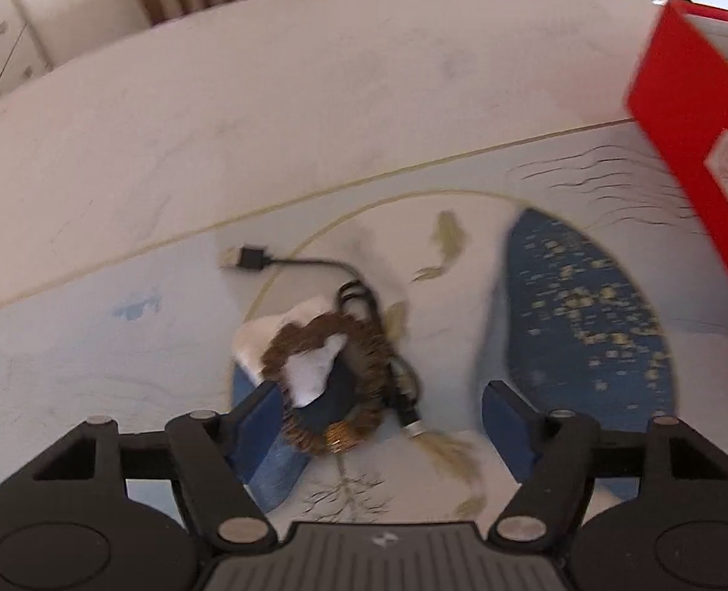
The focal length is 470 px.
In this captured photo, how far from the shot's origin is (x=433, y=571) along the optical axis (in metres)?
0.05

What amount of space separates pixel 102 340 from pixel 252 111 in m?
0.20

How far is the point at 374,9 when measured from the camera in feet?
1.33

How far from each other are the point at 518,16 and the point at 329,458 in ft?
1.41

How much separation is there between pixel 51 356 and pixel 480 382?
0.26 m

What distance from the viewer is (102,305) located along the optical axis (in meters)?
0.27

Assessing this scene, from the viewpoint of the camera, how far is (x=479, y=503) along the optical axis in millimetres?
208

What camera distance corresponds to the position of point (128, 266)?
283 millimetres

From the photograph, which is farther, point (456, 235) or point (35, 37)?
point (35, 37)

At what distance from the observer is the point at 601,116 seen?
322mm

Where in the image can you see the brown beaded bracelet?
[325,381]

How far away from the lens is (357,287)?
26.5cm

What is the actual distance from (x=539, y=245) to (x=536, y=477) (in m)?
0.22

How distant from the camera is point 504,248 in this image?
0.27 metres

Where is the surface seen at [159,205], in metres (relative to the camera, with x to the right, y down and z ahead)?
(-0.142, -0.061, 0.304)

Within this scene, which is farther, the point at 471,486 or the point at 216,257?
the point at 216,257

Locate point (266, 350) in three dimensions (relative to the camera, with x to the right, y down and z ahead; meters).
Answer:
(-0.045, 0.026, 0.217)

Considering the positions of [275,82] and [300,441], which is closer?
[300,441]
